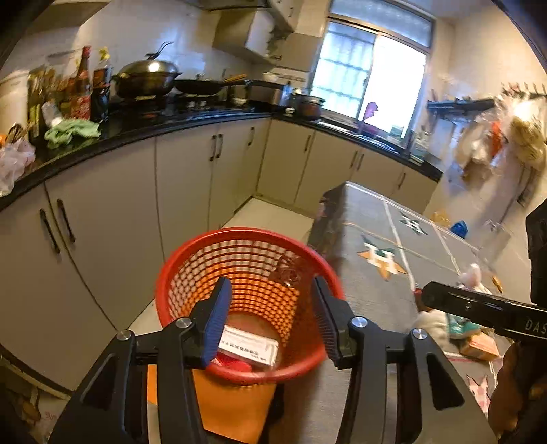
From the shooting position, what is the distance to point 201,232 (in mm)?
1149

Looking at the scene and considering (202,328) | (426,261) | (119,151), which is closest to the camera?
(202,328)

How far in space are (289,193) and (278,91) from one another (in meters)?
0.850

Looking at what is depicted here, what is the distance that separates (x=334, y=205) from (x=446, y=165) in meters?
1.329

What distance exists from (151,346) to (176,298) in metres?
0.173

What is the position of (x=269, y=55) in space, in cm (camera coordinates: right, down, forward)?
(-3.2, -170.9, 157.5)

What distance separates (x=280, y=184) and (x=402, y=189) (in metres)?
1.012

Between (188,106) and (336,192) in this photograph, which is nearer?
(336,192)

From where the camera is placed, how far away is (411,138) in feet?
5.049

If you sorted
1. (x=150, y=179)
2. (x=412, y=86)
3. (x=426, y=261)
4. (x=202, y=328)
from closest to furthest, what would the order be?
(x=202, y=328) → (x=426, y=261) → (x=150, y=179) → (x=412, y=86)

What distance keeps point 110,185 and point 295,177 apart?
1.394m

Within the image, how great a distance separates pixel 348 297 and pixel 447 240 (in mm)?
512

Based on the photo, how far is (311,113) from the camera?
165.8 centimetres

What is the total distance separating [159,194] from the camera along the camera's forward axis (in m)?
0.684

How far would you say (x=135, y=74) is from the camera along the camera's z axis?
513 mm

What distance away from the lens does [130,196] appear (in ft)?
1.783

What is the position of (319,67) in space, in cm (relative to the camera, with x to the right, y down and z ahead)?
(48.4, -165.5, 167.4)

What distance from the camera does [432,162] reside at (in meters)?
1.366

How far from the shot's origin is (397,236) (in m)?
0.408

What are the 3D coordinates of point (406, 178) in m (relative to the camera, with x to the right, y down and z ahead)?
(1.027, -0.372, 1.343)

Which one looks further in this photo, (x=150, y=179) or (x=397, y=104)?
(x=397, y=104)

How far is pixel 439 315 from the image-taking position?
0.544 feet

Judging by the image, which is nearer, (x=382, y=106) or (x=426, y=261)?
(x=426, y=261)
